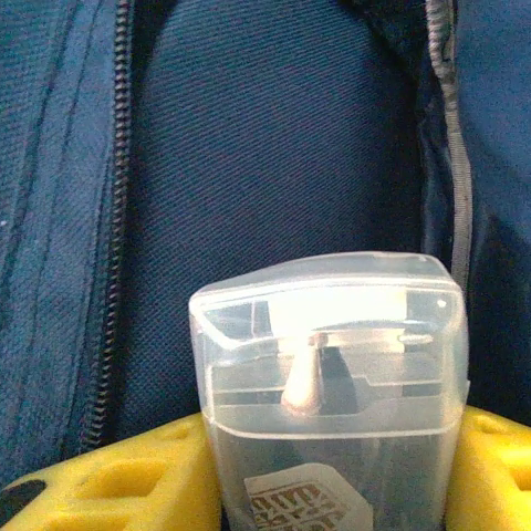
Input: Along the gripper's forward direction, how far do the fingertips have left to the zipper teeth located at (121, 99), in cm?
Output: 2.1 cm.
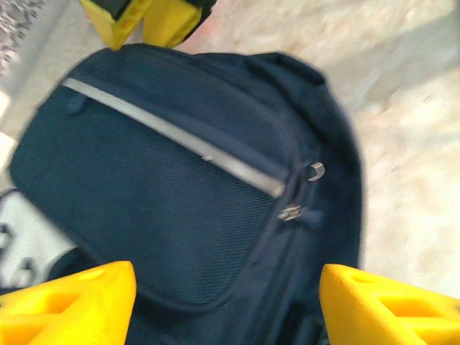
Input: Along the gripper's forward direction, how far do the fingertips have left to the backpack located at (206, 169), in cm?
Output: 11.3 cm.
